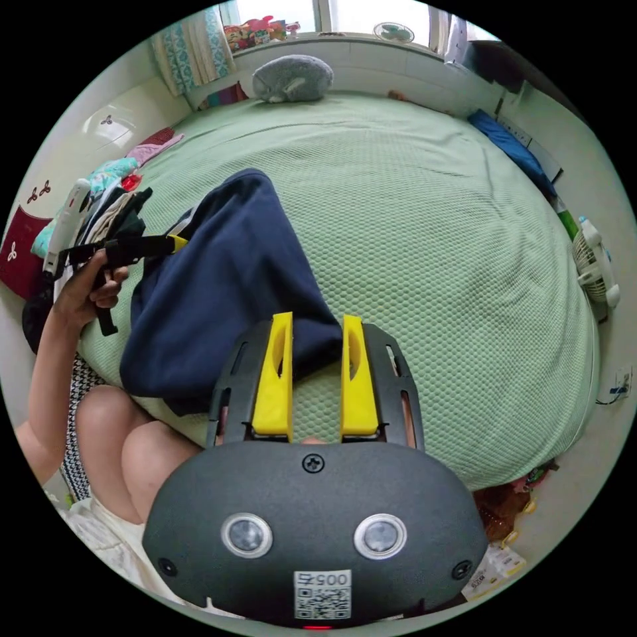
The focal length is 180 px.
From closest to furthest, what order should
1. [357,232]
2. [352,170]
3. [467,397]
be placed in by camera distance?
[467,397] < [357,232] < [352,170]

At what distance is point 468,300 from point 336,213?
22.8 centimetres

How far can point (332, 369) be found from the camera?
19.8cm

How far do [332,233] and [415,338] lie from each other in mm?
176

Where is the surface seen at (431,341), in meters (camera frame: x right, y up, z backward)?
(0.131, -0.023, -0.195)

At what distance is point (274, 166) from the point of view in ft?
1.020

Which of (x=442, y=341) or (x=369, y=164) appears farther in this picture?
(x=369, y=164)

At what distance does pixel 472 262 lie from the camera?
211 millimetres

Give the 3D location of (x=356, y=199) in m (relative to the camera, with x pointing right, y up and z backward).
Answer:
(0.058, 0.198, -0.258)

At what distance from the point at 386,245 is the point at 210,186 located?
419mm

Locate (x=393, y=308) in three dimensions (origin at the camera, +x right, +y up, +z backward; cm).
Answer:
(8.5, 1.6, -20.8)

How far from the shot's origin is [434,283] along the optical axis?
210 mm

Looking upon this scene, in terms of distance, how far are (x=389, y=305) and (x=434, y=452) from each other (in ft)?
0.624

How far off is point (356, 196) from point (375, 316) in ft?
0.673

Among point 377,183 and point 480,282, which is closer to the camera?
point 480,282

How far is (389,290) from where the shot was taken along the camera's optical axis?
0.212 metres

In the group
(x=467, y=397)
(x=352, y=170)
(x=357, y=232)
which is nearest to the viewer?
(x=467, y=397)

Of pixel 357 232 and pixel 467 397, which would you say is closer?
pixel 467 397

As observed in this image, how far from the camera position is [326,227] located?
247 mm

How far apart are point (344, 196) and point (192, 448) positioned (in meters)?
0.461

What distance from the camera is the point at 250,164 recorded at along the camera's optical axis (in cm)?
31.8

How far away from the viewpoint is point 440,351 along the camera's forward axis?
19.1cm

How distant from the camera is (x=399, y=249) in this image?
0.224 metres
